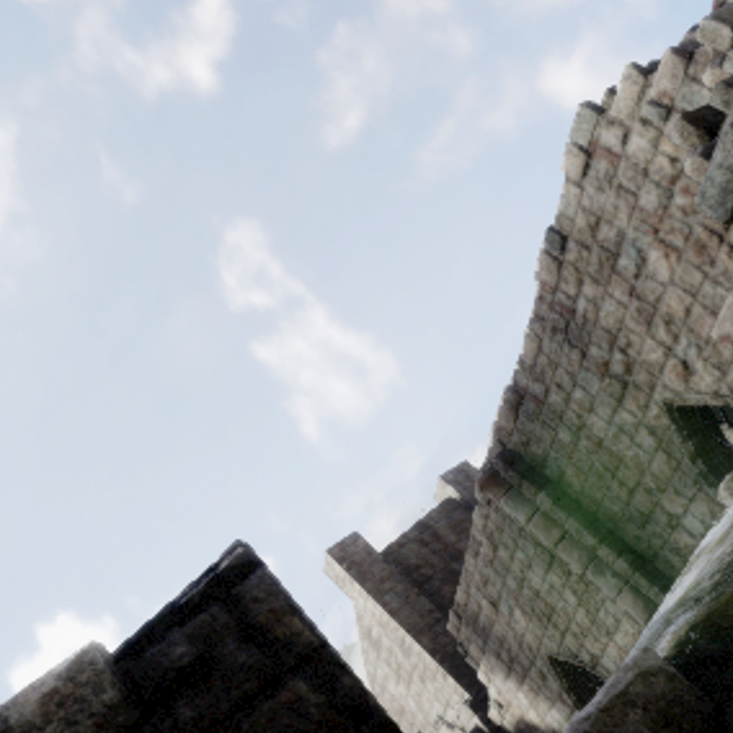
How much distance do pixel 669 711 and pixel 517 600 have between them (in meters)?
15.9

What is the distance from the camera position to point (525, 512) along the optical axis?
52.8 ft

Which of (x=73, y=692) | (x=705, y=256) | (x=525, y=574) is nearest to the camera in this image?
(x=73, y=692)

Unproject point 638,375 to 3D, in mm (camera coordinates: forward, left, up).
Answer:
(13167, -4147, -150)

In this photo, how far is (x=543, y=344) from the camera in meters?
14.5

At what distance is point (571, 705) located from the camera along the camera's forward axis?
19072 millimetres

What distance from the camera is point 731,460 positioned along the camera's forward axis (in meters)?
13.0

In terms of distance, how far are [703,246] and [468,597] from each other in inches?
463

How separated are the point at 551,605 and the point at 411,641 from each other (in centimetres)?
782

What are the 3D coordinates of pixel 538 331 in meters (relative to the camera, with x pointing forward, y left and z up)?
(14.47, -2.89, 0.59)

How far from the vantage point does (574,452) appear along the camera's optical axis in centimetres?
1519

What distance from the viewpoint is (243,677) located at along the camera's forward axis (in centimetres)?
302

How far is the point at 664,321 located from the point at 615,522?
4461 millimetres

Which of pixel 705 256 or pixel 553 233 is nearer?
pixel 705 256

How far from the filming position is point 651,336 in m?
12.6

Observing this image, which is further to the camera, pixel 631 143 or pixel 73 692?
pixel 631 143

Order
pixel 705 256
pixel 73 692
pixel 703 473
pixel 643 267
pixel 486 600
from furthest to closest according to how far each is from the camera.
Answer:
1. pixel 486 600
2. pixel 703 473
3. pixel 643 267
4. pixel 705 256
5. pixel 73 692

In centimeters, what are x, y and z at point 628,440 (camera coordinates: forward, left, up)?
(1400, -425, -122)

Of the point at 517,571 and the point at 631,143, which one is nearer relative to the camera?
the point at 631,143

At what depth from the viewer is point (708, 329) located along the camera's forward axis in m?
11.8

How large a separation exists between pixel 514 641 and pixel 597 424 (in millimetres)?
7611

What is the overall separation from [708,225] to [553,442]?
5.48 metres

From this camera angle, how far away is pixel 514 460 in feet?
53.5
